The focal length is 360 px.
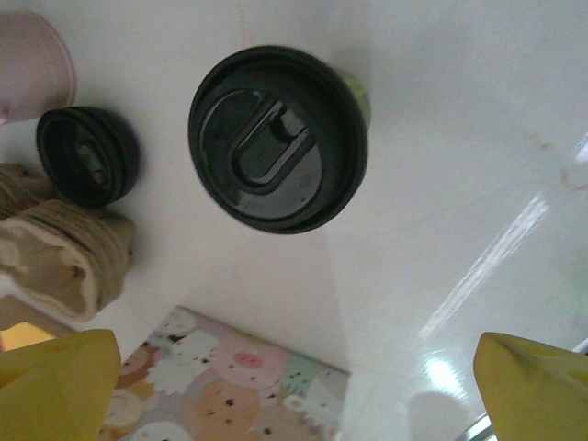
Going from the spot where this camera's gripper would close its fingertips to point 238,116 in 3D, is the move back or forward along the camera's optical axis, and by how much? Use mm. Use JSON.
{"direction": "forward", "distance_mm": 58}

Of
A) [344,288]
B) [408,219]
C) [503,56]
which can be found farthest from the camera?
[344,288]

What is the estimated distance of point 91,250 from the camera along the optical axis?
315 millimetres

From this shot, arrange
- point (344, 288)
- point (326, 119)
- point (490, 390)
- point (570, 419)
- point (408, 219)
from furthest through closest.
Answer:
1. point (344, 288)
2. point (408, 219)
3. point (326, 119)
4. point (490, 390)
5. point (570, 419)

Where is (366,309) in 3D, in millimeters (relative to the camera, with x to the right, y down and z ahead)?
(66, 79, 322)

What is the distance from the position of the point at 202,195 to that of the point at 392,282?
0.186 metres

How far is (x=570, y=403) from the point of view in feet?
0.211

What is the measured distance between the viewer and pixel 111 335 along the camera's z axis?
0.095 meters

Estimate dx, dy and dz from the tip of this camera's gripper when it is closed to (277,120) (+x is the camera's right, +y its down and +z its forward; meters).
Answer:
(-0.007, -0.074, 0.053)

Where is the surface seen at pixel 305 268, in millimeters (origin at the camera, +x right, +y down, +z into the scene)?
(12, 44, 327)

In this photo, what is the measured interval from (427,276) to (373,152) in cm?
10.9

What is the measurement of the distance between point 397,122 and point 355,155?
0.353 feet

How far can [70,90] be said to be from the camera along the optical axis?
1.084ft

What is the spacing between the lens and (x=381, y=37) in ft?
0.757

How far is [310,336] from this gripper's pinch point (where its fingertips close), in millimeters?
278

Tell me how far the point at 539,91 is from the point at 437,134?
6.1 centimetres

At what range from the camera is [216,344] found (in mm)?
366

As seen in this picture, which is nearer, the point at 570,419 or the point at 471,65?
the point at 570,419

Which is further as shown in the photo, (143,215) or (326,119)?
(143,215)

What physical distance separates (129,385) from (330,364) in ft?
0.621

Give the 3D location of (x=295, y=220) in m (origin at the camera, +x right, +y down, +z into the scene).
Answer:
(0.001, 0.000, 0.167)

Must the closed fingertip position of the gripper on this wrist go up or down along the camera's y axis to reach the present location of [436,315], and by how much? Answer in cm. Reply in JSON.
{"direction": "down", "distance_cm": 4.6}

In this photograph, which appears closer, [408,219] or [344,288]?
[408,219]

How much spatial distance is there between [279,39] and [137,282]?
312mm

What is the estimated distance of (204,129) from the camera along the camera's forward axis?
16.2cm

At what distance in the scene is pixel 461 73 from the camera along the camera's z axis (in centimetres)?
22.3

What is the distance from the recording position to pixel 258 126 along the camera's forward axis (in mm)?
150
